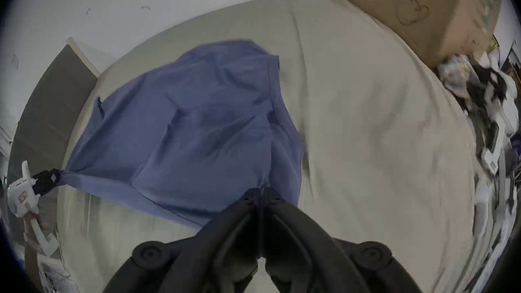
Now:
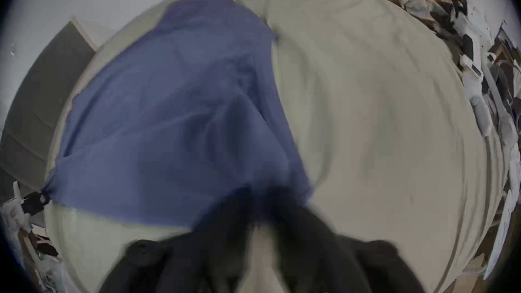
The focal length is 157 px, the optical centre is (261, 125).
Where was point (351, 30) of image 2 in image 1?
[392, 189]
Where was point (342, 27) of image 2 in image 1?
[385, 184]
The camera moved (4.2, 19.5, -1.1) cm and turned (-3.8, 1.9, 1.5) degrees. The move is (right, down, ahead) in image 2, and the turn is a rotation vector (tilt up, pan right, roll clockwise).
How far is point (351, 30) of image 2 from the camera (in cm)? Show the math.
Same point in image 1: (392, 189)
Lens distortion: too large to triangulate
Estimated depth ≈ 16.6 cm
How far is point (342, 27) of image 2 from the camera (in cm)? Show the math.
Same point in image 1: (385, 184)
Lens distortion: too large to triangulate
Estimated depth ≈ 17.0 cm
